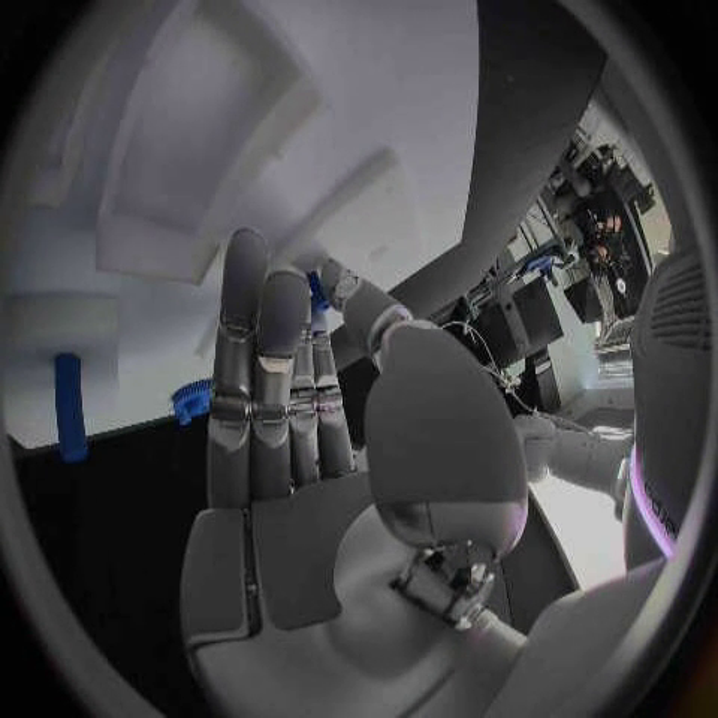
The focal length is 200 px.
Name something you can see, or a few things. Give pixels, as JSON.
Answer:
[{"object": "blue peg", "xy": [66, 406]}]

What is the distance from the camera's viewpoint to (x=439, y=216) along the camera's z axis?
0.442 feet

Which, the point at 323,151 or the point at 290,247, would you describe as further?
the point at 290,247

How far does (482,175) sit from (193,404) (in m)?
0.33

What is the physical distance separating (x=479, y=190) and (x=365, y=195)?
0.12 meters

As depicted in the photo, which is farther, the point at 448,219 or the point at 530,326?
the point at 530,326

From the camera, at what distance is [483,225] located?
0.614 ft

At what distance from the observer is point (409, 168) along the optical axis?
0.275 ft

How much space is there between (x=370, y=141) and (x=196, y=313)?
118 mm

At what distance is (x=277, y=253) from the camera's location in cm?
9.8

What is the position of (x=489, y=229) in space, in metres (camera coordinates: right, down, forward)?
(0.177, -0.133, 0.204)

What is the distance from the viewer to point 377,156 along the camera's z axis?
0.07 meters

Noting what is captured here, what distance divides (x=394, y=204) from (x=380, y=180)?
22mm

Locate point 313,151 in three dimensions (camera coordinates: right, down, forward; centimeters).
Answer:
(-1.5, -6.2, 5.9)

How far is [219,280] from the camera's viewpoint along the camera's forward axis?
0.300 feet

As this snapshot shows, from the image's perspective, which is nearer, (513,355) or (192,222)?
(192,222)

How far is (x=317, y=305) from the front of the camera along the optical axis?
12.2 centimetres

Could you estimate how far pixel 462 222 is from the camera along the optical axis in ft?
0.52
